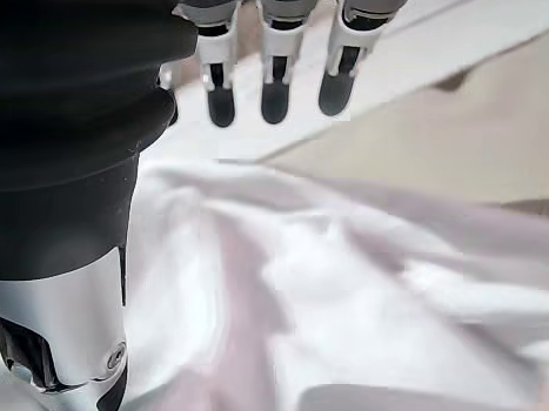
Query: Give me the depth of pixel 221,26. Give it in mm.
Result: about 138 mm
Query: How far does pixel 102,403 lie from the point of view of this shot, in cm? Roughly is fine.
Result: about 9 cm
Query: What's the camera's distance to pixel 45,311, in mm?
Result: about 72 mm
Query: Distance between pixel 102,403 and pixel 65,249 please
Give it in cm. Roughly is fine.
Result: about 5 cm
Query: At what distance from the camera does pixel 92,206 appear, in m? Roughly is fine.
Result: about 0.07 m
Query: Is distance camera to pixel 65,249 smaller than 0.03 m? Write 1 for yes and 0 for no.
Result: 0
